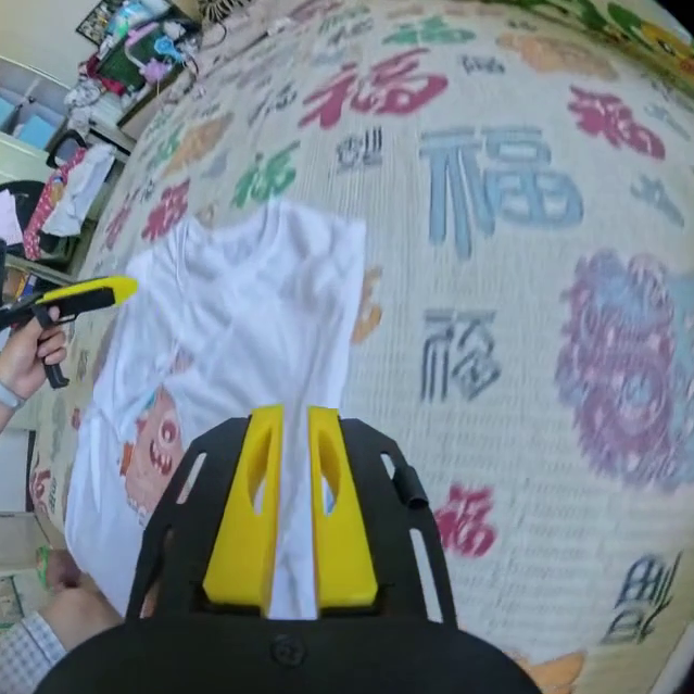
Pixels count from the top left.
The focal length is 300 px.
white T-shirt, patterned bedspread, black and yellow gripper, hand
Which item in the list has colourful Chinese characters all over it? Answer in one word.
Bedspread
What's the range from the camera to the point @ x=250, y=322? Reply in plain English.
Along the camera's viewing axis, the point @ x=250, y=322 is 30.3 cm out.
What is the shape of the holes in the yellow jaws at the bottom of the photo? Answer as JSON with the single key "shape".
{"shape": "elongated oval"}
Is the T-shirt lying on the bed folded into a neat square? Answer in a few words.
No, it's spread out.
